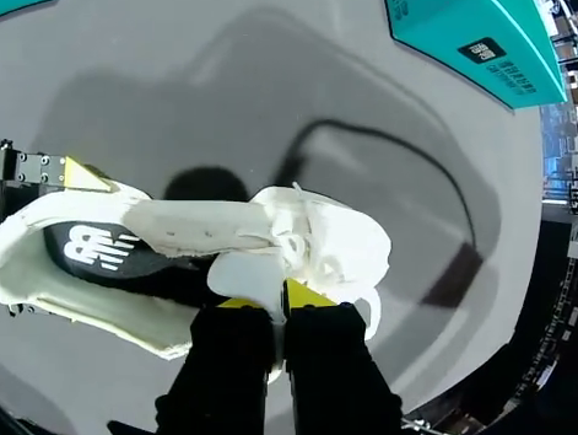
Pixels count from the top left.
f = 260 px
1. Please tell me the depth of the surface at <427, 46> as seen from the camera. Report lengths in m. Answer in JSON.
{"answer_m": 0.236}
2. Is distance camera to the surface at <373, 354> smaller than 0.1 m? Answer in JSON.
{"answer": false}
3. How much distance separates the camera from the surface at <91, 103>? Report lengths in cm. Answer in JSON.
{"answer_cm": 16.0}
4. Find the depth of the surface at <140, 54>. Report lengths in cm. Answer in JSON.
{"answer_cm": 16.6}
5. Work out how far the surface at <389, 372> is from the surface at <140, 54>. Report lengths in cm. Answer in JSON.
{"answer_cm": 48.6}
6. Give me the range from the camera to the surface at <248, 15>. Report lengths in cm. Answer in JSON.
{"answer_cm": 18.9}
